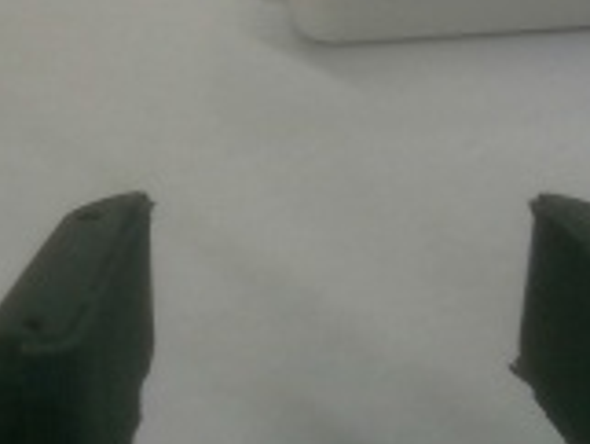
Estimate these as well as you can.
**Question:** For this image, determine the depth of point x=144, y=427. Use centimeters. Format: JSON
**Answer:** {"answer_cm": 14.7}

**Question:** Looking at this photo, what's the depth of point x=474, y=45 in centimeters? Format: JSON
**Answer:** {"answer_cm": 20.8}

**Question:** I want to know how far point x=31, y=115 is from the camera. Use centimeters. Format: JSON
**Answer:** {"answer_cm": 19.5}

**Question:** In three-dimensional space, how far apart are point x=423, y=262 and point x=31, y=115 in centimeters? Format: JSON
**Answer:** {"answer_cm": 10.2}

**Question:** If you measured straight from point x=397, y=71 to point x=474, y=45 with a ruler, what would you get in centimeters? Format: JSON
**Answer:** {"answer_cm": 2.3}

